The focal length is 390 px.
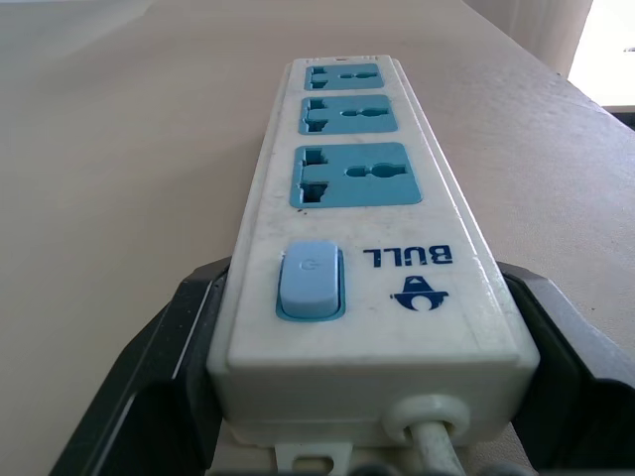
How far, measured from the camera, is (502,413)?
70 millimetres

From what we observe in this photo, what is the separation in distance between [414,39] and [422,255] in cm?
31.2

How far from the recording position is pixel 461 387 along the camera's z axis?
0.212 ft

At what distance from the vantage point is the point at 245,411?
7.1 centimetres

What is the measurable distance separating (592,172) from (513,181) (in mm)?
36

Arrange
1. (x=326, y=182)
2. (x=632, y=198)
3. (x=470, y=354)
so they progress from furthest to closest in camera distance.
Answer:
(x=632, y=198), (x=326, y=182), (x=470, y=354)

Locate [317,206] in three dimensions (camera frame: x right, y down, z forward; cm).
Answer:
(0.0, -0.8, 9.4)

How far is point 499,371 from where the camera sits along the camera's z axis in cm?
6.3

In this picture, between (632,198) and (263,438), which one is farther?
(632,198)

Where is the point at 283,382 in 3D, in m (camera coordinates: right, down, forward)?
(-0.006, 0.024, 0.065)

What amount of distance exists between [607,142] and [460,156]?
72mm

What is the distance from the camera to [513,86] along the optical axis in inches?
9.60

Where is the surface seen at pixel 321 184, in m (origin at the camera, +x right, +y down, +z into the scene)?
(0.001, -0.014, 0.103)

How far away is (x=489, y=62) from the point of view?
0.913 ft

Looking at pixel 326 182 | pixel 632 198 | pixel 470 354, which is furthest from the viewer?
pixel 632 198

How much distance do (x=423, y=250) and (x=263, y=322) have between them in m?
0.04

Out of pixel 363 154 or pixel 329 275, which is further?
pixel 363 154

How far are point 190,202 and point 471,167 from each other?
121 millimetres

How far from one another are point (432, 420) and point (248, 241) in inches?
2.01

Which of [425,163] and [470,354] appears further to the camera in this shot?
[425,163]

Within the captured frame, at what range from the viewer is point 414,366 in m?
0.06

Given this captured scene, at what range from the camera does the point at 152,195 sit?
0.532ft

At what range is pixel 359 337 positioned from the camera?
0.213ft
